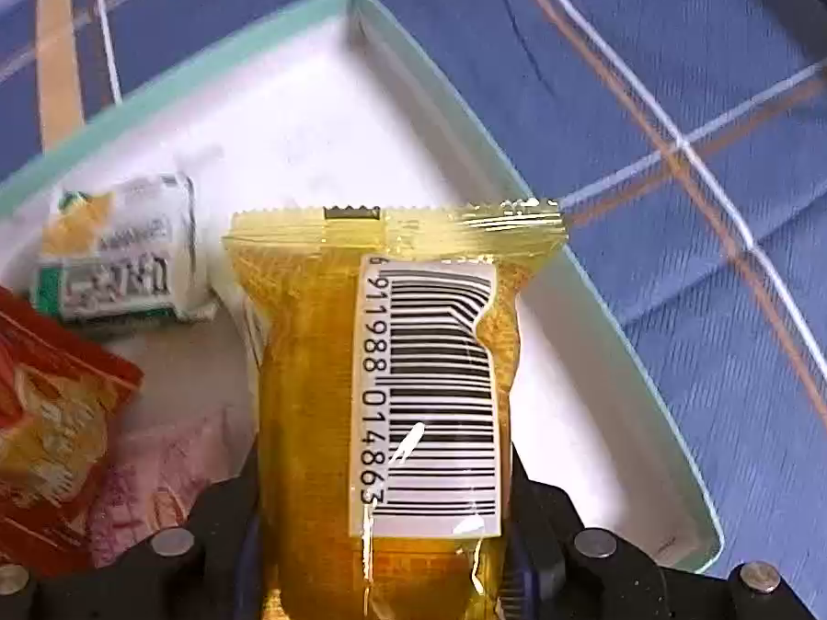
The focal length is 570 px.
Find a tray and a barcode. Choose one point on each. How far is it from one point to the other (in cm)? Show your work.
Tray: pixel (322, 102), depth: about 21.6 cm
Barcode: pixel (424, 421), depth: about 8.7 cm
Offset across the image: about 9.8 cm
Depth offset = 21.6 - 8.7 = 12.9 cm
Straight-line distance = sqrt(offset across the image^2 + depth offset^2) = sqrt(9.8^2 + 12.9^2) = 16.2 cm
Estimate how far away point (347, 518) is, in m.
0.083
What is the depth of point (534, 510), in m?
0.085
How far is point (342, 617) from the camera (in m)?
0.081
